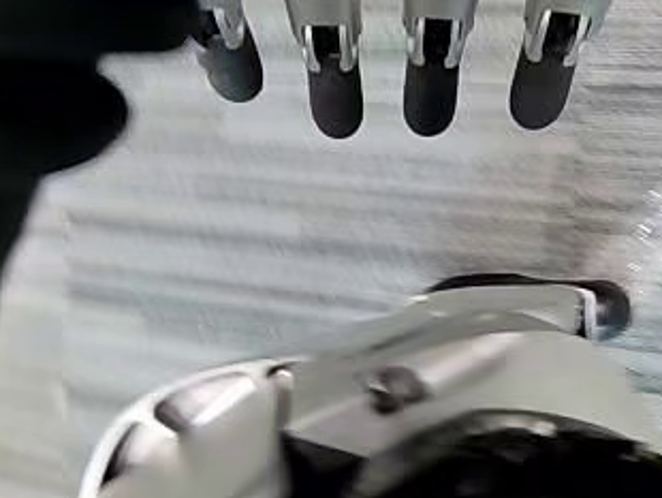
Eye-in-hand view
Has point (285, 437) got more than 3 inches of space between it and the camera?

yes

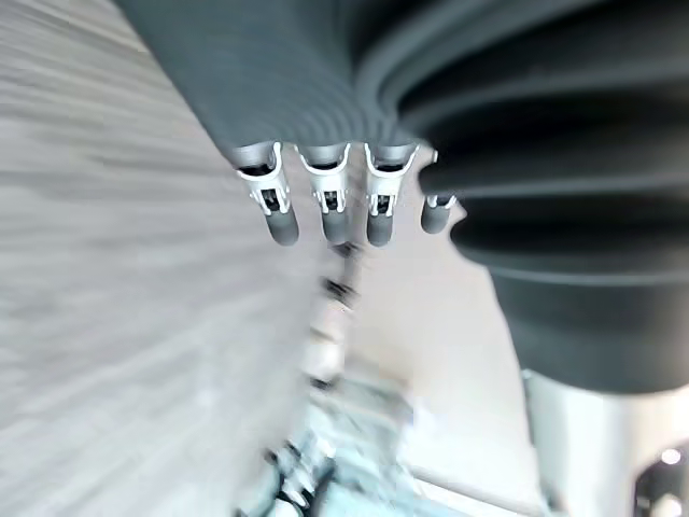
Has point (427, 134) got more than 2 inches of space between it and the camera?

yes

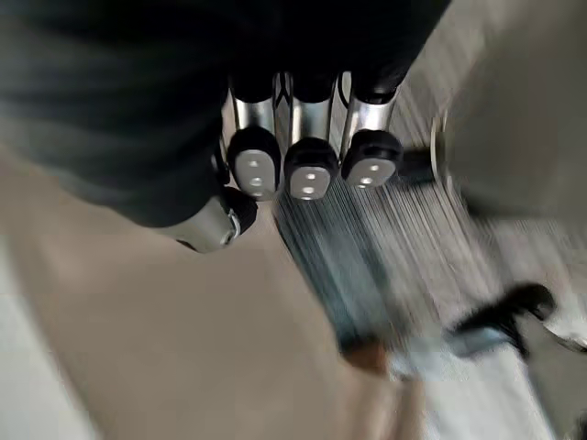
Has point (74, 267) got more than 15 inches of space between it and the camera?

no

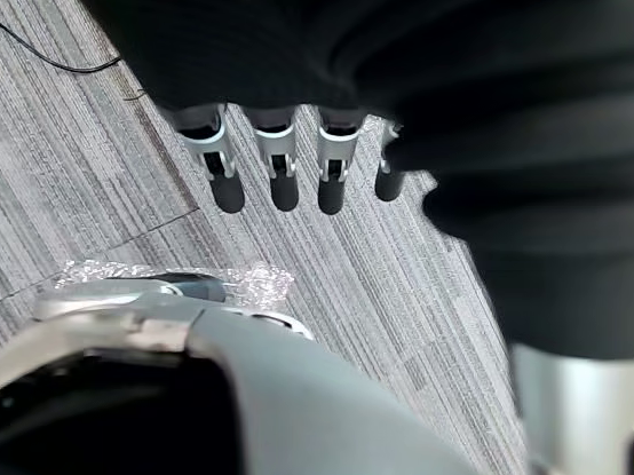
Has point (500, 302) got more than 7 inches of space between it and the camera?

no

